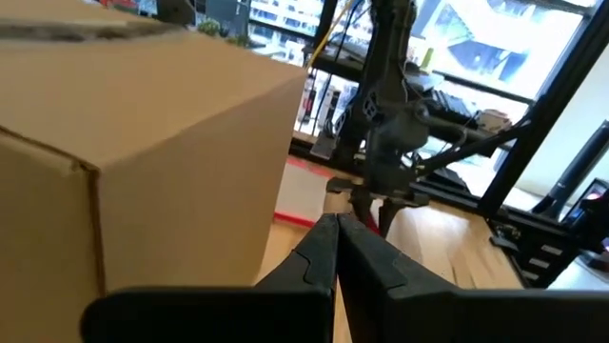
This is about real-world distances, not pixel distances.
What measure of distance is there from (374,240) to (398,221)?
1.923ft

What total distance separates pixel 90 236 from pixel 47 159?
1.03 inches

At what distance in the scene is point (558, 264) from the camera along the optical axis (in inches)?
30.25

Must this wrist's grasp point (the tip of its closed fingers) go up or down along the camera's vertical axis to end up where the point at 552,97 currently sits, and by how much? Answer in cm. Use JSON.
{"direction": "up", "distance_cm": 18.6}

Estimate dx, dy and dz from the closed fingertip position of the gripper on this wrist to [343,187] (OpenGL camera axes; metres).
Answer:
(0.054, -0.004, -0.431)

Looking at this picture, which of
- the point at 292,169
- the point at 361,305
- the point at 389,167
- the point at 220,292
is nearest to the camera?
the point at 220,292

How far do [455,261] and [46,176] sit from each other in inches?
23.88

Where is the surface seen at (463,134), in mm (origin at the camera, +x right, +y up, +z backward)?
(557, 140, -1092)

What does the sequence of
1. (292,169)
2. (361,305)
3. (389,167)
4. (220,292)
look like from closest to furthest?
1. (220,292)
2. (361,305)
3. (389,167)
4. (292,169)

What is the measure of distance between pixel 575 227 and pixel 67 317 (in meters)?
0.98

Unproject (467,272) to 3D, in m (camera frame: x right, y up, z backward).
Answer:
(0.283, -0.173, -0.541)

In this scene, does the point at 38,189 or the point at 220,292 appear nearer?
the point at 220,292

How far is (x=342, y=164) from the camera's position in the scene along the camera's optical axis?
0.77 metres

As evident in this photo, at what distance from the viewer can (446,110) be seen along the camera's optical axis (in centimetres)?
118.4

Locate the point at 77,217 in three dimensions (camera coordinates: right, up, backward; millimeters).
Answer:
(-69, -13, -91)

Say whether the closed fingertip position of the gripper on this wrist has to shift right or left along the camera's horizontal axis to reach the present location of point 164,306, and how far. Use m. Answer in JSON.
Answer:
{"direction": "left", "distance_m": 0.027}

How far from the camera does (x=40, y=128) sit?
3.65 inches

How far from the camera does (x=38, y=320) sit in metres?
0.11

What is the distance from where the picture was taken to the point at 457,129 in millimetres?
1118

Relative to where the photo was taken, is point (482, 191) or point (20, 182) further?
point (482, 191)

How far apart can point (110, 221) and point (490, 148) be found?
826 millimetres

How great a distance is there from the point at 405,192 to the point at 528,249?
0.47 m

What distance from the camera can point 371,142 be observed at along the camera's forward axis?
0.55 m

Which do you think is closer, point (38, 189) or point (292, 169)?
point (38, 189)

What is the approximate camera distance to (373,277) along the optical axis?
6.4cm

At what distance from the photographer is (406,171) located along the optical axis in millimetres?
508

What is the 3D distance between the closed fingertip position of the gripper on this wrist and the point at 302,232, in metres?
0.43
